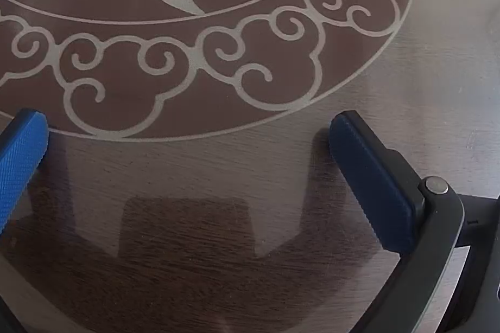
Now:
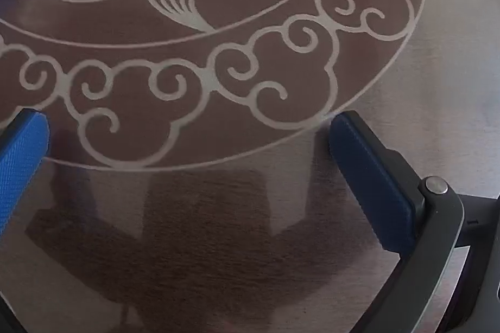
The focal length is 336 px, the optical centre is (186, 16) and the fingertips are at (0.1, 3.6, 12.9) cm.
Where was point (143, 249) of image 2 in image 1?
[117, 221]
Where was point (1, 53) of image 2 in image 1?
out of view
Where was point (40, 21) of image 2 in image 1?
out of view
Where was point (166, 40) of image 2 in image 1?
[158, 20]
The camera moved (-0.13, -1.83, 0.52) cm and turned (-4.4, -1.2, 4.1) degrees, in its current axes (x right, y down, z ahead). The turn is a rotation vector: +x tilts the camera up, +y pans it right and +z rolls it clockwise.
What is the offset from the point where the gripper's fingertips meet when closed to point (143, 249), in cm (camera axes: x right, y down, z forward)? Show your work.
Same point in image 1: (117, 221)
Lens distortion: too large to triangulate
Estimated depth ≈ 9.5 cm
Right of the camera ≈ -1.5 cm
Down from the camera ≈ 8.1 cm
From the fingertips = (right, down, depth) − fingertips = (-1.5, 8.1, 9.5) − (0.1, 3.6, 12.9) = (-1.6, 4.5, -3.4) cm
Is that point where the fingertips would close? no
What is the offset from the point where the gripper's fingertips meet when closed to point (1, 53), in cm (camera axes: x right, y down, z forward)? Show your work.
Same point in image 1: out of view, so can't triangulate
Estimated depth ≈ 13.7 cm
Right of the camera ≈ -8.5 cm
Down from the camera ≈ 1.7 cm
From the fingertips = (right, down, depth) − fingertips = (-8.5, 1.7, 13.7) − (0.1, 3.6, 12.9) = (-8.6, -1.9, 0.8) cm
Is that point where the fingertips would close? no
